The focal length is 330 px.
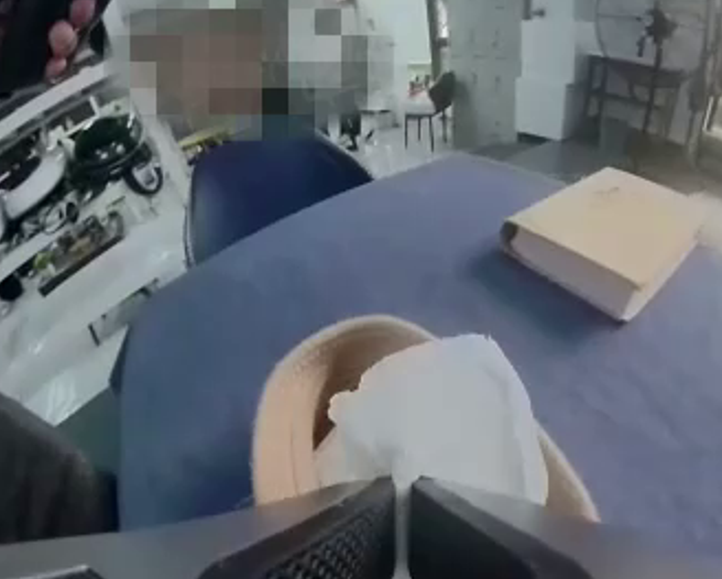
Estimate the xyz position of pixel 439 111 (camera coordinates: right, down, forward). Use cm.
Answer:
(78.3, -190.0, 322.6)

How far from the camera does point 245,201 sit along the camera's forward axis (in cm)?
72.8

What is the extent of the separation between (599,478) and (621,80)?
10.612 ft

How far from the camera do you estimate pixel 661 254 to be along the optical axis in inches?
9.46

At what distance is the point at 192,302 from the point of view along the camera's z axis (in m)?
0.41

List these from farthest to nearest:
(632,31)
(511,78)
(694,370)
1. (511,78)
2. (632,31)
3. (694,370)

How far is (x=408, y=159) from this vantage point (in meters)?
3.34

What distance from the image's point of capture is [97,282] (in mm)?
1399

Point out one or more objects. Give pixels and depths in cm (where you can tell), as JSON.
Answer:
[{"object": "book", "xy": [606, 236], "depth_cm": 27.5}, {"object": "white tissue", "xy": [443, 401]}]

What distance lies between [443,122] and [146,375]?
415.3 centimetres

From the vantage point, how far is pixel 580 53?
203.7cm

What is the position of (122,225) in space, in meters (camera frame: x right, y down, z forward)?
(-1.455, -0.396, 1.828)

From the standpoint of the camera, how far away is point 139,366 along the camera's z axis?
1.123ft

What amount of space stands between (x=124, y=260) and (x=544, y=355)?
6.031 feet

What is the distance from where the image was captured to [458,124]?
3.51 m

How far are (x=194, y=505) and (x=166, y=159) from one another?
4.477 ft

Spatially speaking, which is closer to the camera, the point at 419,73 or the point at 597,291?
the point at 597,291

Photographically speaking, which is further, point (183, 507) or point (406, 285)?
point (406, 285)
